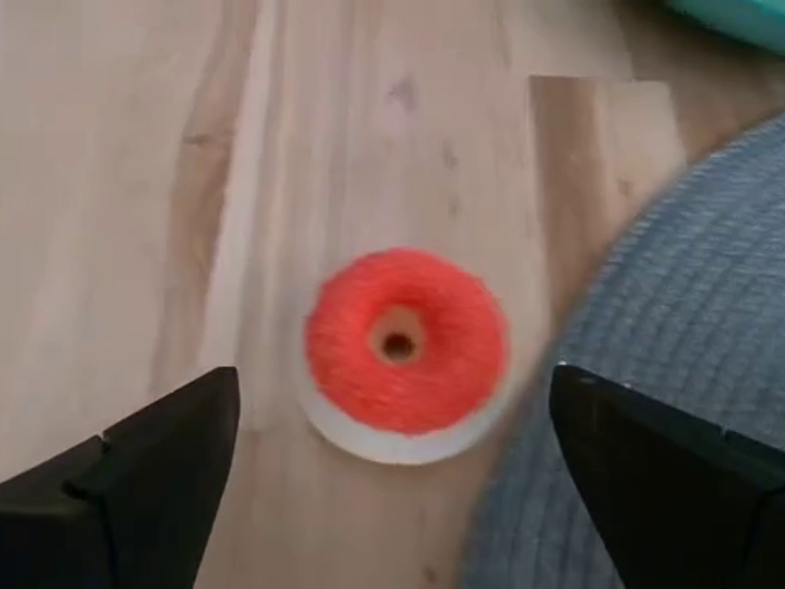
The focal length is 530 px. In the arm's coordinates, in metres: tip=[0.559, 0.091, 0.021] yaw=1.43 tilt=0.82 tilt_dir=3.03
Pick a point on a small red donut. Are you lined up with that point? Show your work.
Small red donut: pixel (404, 354)
Going straight down, the gripper lands at: (399, 386)
Error right in the picture ≈ 0.002 m
Error up in the picture ≈ 0.009 m
Picture right, in the arm's axes = (cos(yaw), sin(yaw)) = (cos(1.43), sin(1.43)) = (0.140, 0.990)
Picture up, in the arm's axes = (-sin(yaw), cos(yaw)) = (-0.990, 0.140)
Move = error right × picture right + error up × picture up = 0.002 × (0.140, 0.990) + 0.009 × (-0.990, 0.140) = (-0.009, 0.003) m
Goal = tip + move = (0.559, 0.091) + (-0.009, 0.003) = (0.550, 0.094) m
Distance to move = √((-0.009)² + 0.003²) = 0.009 m
Lined up (within 0.02 m)? 0.009 < 0.02, so yes
